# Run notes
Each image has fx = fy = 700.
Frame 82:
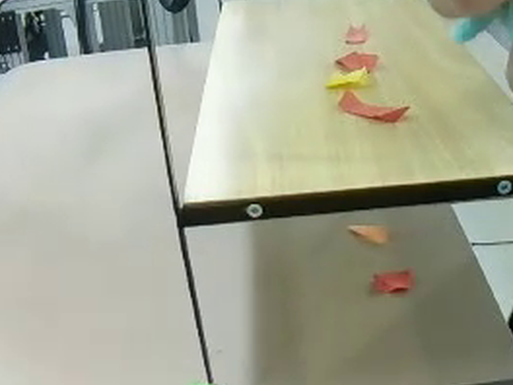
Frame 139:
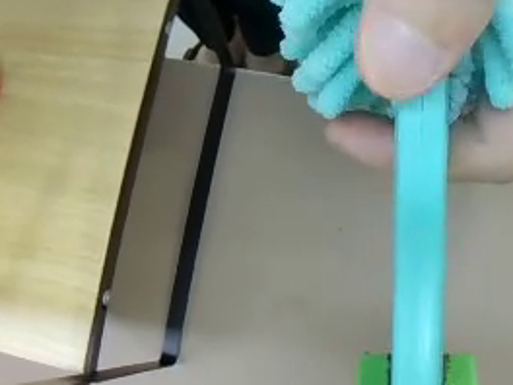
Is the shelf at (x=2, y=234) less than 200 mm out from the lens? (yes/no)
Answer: no
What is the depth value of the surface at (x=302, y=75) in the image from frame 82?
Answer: I'd estimate 484 mm.
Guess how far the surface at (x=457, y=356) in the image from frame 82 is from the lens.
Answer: Depth: 452 mm.
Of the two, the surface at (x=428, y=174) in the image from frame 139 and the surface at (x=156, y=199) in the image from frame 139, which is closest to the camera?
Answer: I'd say the surface at (x=428, y=174) in the image from frame 139.
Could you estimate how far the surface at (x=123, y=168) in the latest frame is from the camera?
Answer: The camera is 310 mm from the surface at (x=123, y=168) in the latest frame.
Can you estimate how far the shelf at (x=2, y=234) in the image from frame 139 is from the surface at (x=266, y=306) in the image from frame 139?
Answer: Around 196 mm.
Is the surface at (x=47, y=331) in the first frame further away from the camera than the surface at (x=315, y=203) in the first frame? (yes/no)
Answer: yes
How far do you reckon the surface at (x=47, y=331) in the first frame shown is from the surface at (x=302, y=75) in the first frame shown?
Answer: roughly 276 mm
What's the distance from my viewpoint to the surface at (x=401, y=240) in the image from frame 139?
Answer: The surface at (x=401, y=240) in the image from frame 139 sits about 124 mm away.
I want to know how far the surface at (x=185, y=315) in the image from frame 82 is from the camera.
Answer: 528 mm from the camera.
